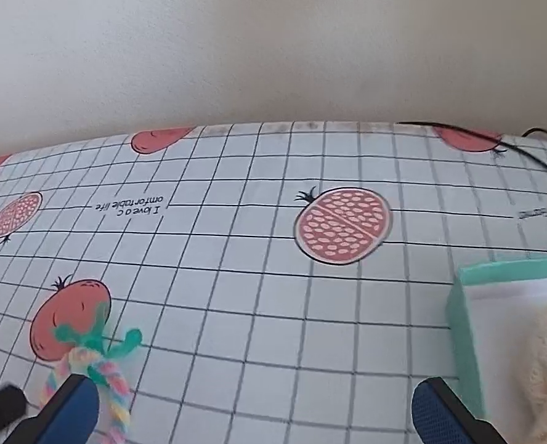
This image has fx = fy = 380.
the spot at [106, 255] distance to camera: 26.5 cm
the spot at [160, 267] distance to camera: 24.8 cm
the spot at [536, 76] distance to camera: 30.4 cm
the spot at [274, 296] distance to camera: 21.9 cm
the spot at [525, 160] distance to camera: 27.2 cm
the spot at [74, 282] distance to camera: 25.1 cm
the spot at [411, 32] depth (from camera): 31.8 cm
the spot at [525, 160] to the spot at [536, 76] straight line: 12.0 cm
